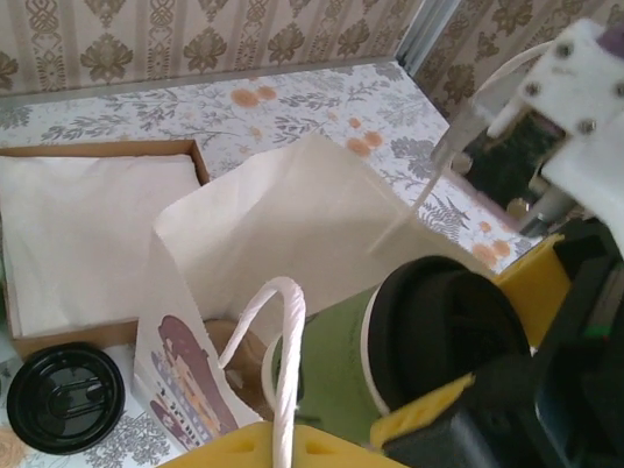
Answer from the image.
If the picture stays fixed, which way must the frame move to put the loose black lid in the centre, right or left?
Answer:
Left.
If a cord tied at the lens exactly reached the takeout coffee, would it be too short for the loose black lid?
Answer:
Yes.
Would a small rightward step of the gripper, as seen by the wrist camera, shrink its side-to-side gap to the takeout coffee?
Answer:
Yes.
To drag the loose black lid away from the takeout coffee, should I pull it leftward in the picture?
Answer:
Yes.
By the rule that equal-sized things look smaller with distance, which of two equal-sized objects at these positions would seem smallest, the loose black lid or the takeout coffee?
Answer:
The loose black lid.
